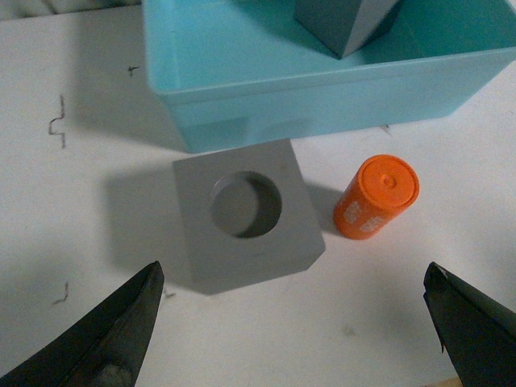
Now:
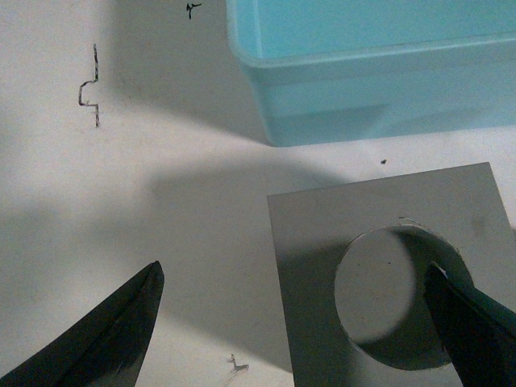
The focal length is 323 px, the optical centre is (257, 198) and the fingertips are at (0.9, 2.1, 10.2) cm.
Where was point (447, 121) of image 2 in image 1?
[294, 129]
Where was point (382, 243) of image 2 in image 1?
[241, 188]
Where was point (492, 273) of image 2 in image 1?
[289, 187]
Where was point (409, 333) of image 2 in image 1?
[254, 229]
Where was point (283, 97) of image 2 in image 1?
[183, 113]
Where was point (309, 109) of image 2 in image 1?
[201, 121]
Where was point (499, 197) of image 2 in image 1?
[293, 154]
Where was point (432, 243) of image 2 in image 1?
[263, 181]
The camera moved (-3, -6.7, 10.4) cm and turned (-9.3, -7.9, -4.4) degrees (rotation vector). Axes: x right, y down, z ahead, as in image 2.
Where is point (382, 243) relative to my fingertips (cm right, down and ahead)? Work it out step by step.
In image 1: (241, 188)
Lens distortion: small
Corrected for the turn = (241, 188) rotated by (9.3, 7.9, 4.4) degrees = (289, 135)
Parallax in y = 135 - 243 = -108 px
Pixels from centre = 135 - 198 = -63 px
Depth = (focal length * move down - pixels from centre * move ahead) / parallax = (323 * (-6.7) - (-63) * 10.4) / (-108) = (-2164.1 - (-655.2)) / (-108) = -1508.9 / (-108) = 14.0 cm
Right of the camera = (x - centre x) * depth / focal length = (382 - 257) * 14.0 / 323 = 5.4 cm
Down from the camera = (y - centre y) * depth / focal length = (243 - 198) * 14.0 / 323 = 2.0 cm
Offset = (right, down, depth) - fingertips = (5.4, 2.0, 14.0) - (0.9, 2.1, 10.2) = (4.5, -0.1, 3.8) cm
If I closed now, would that point be between the fingertips? no
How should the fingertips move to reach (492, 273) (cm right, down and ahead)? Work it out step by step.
In image 1: (289, 187)
Lens distortion: small
Corrected for the turn = (289, 187) rotated by (9.3, 7.9, 4.4) degrees = (339, 137)
Parallax in x = 339 - 492 = -153 px
Pixels from centre = 339 - 257 = 82 px
Depth = (focal length * move right - pixels from centre * move ahead) / parallax = (323 * (-3) - 82 * 10.4) / (-153) = (-969 - 852.8) / (-153) = -1821.8 / (-153) = 11.9 cm
Right of the camera = (x - centre x) * depth / focal length = (492 - 257) * 11.9 / 323 = 8.7 cm
Down from the camera = (y - centre y) * depth / focal length = (273 - 198) * 11.9 / 323 = 2.8 cm
Offset = (right, down, depth) - fingertips = (8.7, 2.8, 11.9) - (0.9, 2.1, 10.2) = (7.8, 0.7, 1.7) cm
If I closed now, would that point be between the fingertips? no
